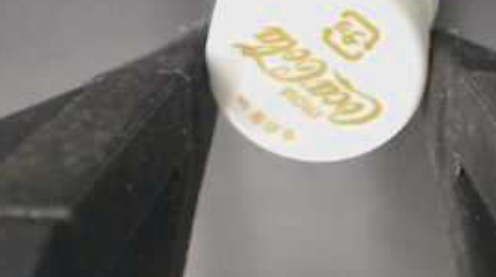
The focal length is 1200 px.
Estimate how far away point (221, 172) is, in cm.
42.8
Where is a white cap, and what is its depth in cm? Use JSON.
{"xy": [321, 43], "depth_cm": 15.7}
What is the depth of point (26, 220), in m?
0.089
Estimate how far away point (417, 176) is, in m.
0.419
